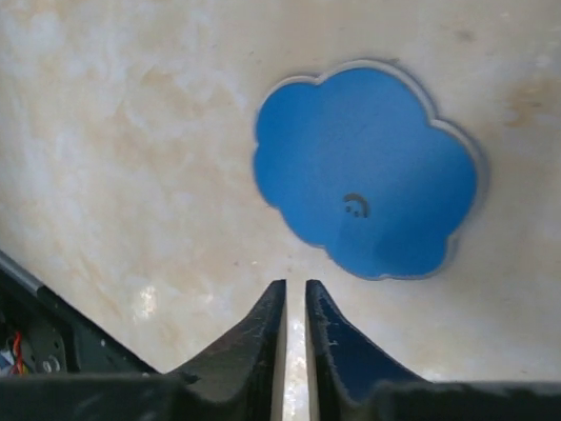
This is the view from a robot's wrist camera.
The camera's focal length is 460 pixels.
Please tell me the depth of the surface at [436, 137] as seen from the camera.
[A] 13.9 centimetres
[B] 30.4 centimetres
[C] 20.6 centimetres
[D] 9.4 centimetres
[A]
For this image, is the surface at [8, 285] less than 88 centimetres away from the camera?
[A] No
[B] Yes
[B]
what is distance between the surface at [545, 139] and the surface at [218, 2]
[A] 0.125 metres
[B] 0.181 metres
[A]
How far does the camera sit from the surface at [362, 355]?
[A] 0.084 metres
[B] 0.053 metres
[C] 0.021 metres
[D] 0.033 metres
[A]
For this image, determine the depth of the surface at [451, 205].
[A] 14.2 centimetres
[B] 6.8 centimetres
[A]
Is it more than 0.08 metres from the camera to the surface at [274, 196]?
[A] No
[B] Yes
[B]
